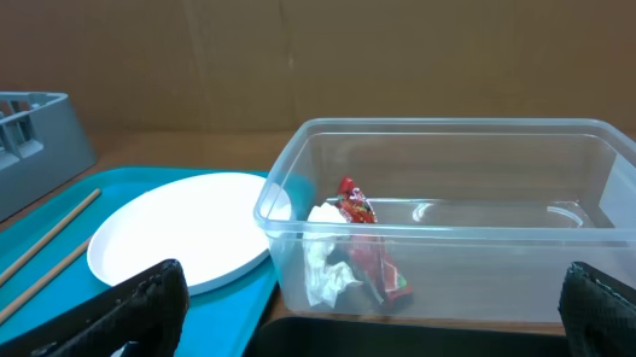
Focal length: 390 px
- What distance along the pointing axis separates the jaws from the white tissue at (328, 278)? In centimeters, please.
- Around 14.8 centimeters
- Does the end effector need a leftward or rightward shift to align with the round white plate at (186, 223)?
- Left
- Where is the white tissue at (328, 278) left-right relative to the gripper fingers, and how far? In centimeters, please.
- Left 3.3 centimeters
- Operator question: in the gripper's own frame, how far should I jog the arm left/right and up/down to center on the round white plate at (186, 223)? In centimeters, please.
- Left 19.7 centimeters, then down 18.1 centimeters
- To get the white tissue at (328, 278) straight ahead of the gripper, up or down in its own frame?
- Down
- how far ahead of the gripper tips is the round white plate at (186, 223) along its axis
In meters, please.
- Around 0.263 meters
